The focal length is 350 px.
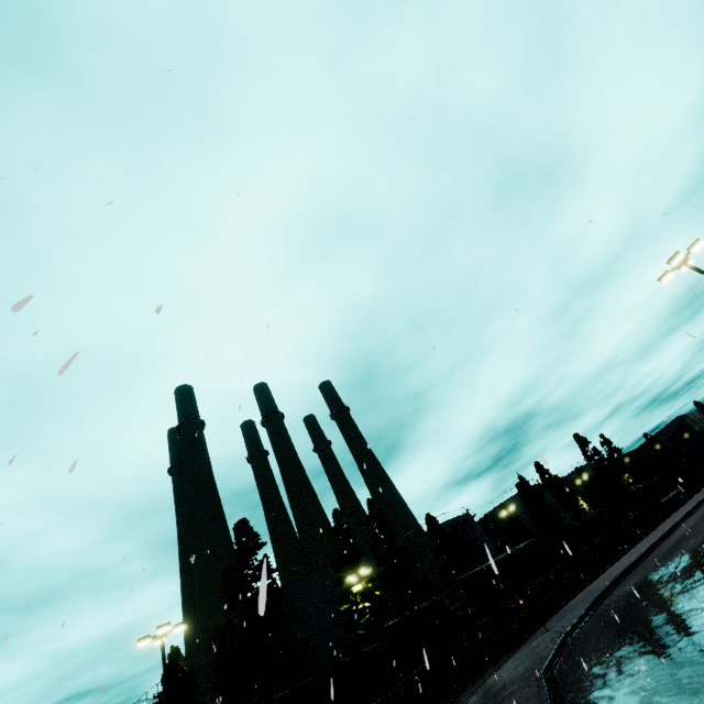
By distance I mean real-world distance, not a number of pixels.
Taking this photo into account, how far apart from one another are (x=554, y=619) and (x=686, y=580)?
13.3 metres

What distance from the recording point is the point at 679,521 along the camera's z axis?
33.0m

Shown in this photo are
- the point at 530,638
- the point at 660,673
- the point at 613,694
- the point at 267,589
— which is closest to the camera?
the point at 660,673

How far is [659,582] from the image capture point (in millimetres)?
17281

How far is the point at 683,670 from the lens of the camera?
8.02 meters

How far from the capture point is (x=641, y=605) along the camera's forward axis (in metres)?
15.5

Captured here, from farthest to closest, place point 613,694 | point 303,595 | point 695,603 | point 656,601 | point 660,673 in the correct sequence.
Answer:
point 303,595
point 656,601
point 695,603
point 613,694
point 660,673

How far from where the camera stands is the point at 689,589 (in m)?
13.4

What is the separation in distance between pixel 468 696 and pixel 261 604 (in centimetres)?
2674

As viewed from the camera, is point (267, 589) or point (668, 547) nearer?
point (668, 547)

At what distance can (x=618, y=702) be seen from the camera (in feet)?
28.0

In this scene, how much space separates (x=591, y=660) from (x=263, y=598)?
58.3 feet

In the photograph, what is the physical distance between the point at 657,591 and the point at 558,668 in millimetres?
6097

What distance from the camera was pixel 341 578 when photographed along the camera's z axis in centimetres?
3259

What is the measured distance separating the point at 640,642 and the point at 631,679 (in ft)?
9.54

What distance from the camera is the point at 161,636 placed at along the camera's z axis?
2006cm

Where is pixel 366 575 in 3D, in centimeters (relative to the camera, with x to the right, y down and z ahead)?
(140, 2113, 3322)

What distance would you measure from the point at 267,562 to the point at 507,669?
22.6 m

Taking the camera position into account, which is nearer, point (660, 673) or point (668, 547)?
point (660, 673)

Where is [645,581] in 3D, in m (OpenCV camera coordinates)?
(16.20, 12.67, 19.45)

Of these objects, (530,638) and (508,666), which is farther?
(530,638)

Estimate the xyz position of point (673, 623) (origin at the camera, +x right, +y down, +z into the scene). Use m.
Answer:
(10.16, 8.56, 11.12)

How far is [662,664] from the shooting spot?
29.3ft
